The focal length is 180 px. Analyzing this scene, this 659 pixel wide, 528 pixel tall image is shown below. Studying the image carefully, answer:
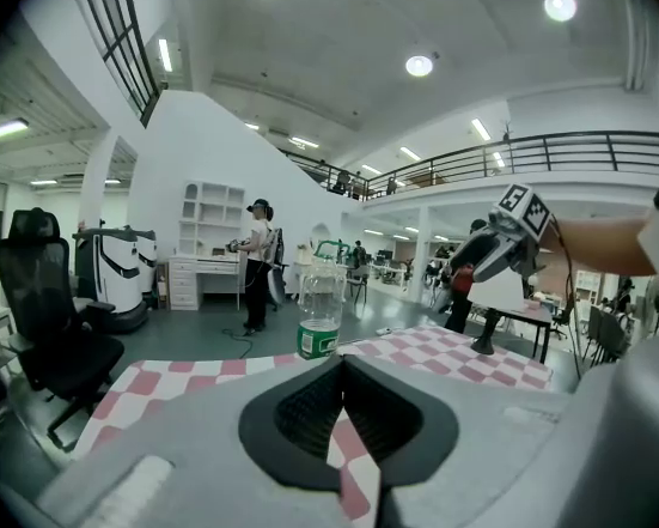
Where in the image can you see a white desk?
(195,279)

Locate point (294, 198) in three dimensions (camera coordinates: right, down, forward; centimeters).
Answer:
(-66.2, -124.2, 330.5)

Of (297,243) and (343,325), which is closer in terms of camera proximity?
(343,325)

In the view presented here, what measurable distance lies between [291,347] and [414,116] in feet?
20.219

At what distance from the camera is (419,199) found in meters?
3.978

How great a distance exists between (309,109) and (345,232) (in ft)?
14.636

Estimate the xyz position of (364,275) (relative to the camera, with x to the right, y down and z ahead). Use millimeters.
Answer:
(735, 255, 3794)

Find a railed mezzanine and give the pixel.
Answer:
(586, 152)

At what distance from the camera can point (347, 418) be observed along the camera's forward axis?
0.289 meters

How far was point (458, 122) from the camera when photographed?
383.7cm

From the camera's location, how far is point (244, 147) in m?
2.697

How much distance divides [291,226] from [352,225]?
12.041 feet

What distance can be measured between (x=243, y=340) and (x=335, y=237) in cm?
270.8

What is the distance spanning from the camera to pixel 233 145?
102.48 inches

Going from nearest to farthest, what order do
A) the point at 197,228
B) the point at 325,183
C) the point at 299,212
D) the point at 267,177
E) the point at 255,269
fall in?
the point at 255,269, the point at 197,228, the point at 267,177, the point at 299,212, the point at 325,183

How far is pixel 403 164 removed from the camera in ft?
23.494

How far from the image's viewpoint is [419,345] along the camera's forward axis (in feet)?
1.982

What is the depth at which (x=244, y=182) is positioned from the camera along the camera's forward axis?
2.803 meters

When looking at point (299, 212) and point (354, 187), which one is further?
point (354, 187)
